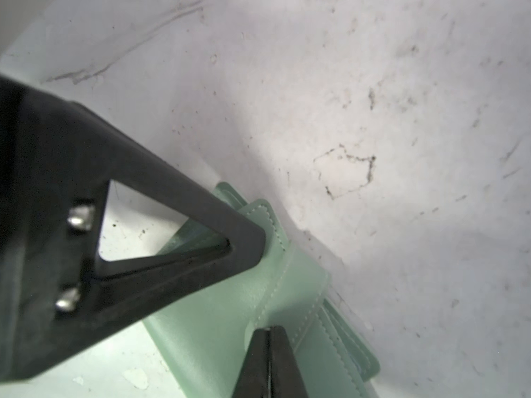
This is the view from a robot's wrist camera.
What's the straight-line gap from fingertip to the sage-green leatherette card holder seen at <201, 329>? ~0.032 metres
